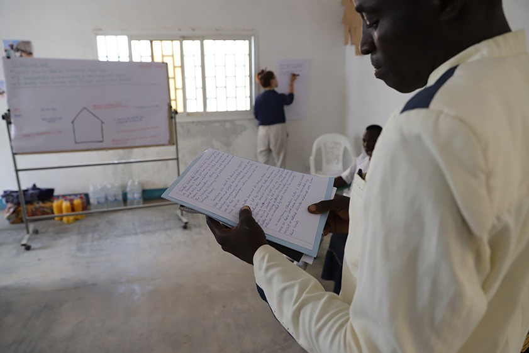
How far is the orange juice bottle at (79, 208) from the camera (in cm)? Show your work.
Edge pixels: (76, 197), (79, 219)
Real size ≈ 23.7 cm
Apparent size = √((79 - 76)² + (219 - 197)²) = 22 px
Focal length ≈ 360 px
Depth = focal length × real size / apparent size = 360 × 23.7 / 22 = 387.8 cm
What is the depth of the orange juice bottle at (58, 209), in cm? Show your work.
Edge pixels: (58, 199), (56, 220)
Real size ≈ 22.4 cm
Apparent size = √((58 - 56)² + (220 - 199)²) = 21 px
Depth = focal length × real size / apparent size = 360 × 22.4 / 21 = 384.0 cm
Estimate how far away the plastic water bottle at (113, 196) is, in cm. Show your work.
Edge pixels: (114, 182), (114, 207)
Real size ≈ 28.8 cm
Apparent size = 207 - 182 = 25 px
Depth = focal length × real size / apparent size = 360 × 28.8 / 25 = 414.7 cm
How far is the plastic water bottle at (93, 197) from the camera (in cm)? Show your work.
Edge pixels: (92, 185), (93, 209)
Real size ≈ 27.8 cm
Apparent size = √((93 - 92)² + (209 - 185)²) = 24 px
Depth = focal length × real size / apparent size = 360 × 27.8 / 24 = 417.0 cm
